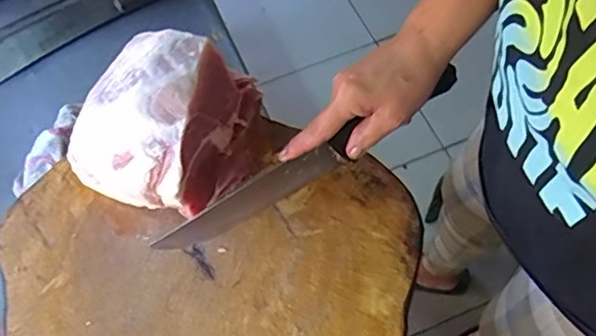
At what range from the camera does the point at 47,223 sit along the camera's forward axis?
61.1 centimetres

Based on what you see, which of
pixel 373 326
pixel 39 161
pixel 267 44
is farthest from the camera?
pixel 267 44

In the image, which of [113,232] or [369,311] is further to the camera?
[113,232]

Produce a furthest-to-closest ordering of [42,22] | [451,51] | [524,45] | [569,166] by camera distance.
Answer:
[42,22], [451,51], [524,45], [569,166]

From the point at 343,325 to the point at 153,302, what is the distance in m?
0.188

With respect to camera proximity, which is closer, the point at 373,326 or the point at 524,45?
the point at 524,45

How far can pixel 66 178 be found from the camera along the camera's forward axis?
2.065 ft

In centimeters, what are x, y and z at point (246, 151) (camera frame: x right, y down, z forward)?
(-5.5, -1.7, 60.4)

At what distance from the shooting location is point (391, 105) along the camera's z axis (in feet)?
1.580

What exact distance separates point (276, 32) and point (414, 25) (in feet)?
4.201

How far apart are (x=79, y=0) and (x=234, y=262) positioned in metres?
0.547

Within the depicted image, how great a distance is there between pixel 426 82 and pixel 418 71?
1.4 centimetres

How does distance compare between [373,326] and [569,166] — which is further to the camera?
[373,326]

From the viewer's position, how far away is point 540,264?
1.597 feet

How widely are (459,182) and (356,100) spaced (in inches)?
15.44

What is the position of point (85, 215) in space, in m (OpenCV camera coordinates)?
(-0.228, 0.051, 0.612)

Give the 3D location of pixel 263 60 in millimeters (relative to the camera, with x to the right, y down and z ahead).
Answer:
(-99, -311, 1654)

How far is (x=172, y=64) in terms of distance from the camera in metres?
0.515

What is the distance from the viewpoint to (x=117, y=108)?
0.527 m

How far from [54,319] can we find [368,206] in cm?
33.4

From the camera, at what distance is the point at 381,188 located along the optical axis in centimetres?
60.4

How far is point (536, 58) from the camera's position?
324 mm

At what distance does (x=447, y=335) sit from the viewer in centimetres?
122.4
